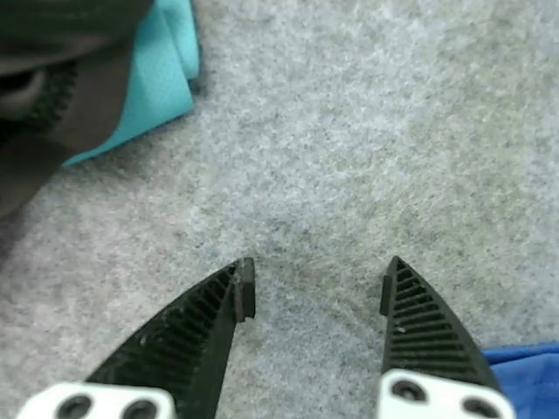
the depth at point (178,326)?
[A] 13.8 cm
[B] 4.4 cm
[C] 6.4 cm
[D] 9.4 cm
D
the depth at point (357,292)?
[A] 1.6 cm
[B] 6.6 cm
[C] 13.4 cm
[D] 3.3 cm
C
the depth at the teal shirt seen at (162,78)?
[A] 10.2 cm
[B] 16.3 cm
A
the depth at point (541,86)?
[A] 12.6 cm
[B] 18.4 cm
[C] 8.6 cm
A
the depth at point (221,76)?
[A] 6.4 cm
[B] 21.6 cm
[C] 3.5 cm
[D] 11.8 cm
D
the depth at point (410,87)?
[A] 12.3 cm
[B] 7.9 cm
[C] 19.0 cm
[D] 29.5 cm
A
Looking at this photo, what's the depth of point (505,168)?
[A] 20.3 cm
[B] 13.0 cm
B
